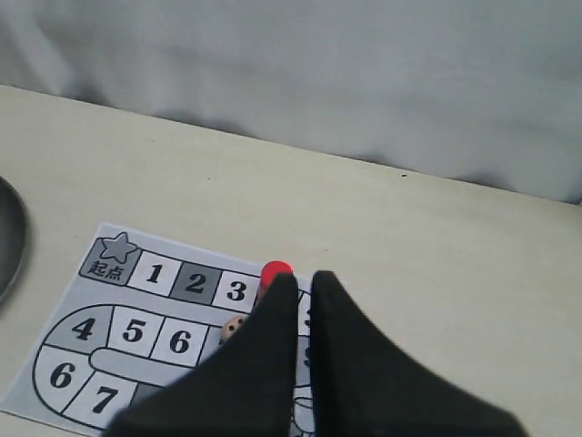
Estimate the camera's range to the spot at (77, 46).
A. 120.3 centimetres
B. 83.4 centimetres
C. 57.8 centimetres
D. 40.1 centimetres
C.
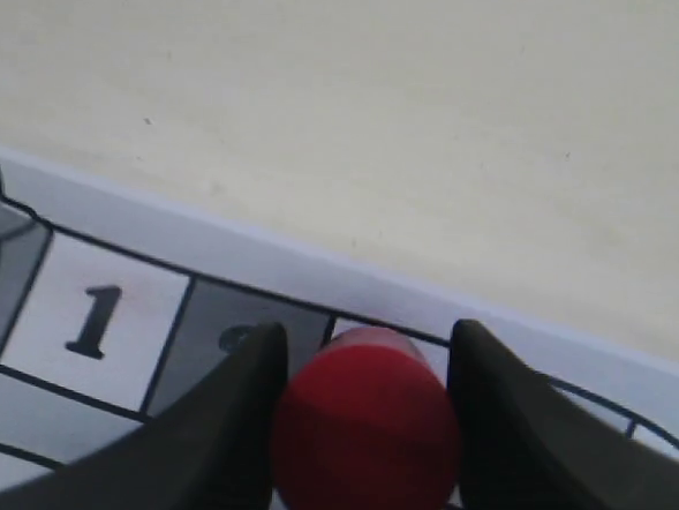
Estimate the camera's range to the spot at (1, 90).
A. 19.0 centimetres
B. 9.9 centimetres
A.
